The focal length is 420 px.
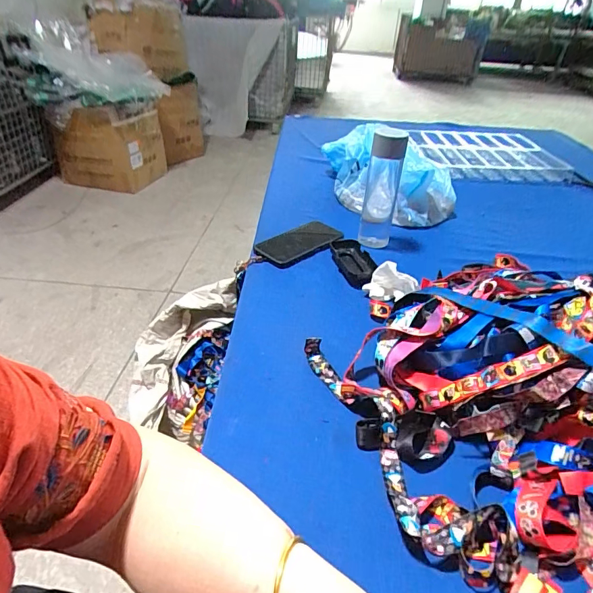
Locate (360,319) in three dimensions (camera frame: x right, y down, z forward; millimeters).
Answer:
(90, 33, 598)

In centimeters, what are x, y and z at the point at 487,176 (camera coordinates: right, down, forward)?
(50.1, -31.5, 111.2)

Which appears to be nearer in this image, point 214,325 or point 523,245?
point 523,245

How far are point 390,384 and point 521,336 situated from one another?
141 millimetres

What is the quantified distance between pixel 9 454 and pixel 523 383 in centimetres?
41.5

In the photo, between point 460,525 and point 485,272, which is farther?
point 485,272

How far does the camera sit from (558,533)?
354 millimetres

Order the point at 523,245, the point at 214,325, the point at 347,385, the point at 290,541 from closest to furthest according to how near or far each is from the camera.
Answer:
the point at 290,541 → the point at 347,385 → the point at 523,245 → the point at 214,325

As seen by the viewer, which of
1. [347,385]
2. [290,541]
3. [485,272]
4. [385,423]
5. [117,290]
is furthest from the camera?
[117,290]

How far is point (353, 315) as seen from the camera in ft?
1.991

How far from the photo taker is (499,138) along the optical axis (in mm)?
1450

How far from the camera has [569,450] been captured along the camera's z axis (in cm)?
38.6

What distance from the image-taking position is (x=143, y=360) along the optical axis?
1166 mm

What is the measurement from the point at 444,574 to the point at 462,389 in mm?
164

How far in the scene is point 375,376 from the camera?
0.519 metres

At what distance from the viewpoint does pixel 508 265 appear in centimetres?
62.7

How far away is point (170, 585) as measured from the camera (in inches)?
11.41

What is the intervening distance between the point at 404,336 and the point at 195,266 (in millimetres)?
1689

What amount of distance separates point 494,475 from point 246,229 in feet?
7.085

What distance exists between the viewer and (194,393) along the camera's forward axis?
1.049 m

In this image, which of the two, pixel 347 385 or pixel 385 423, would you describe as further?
pixel 347 385

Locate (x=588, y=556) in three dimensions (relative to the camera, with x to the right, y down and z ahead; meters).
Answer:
(0.237, 0.211, 0.343)

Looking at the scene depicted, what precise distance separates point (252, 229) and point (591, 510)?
221.3 centimetres
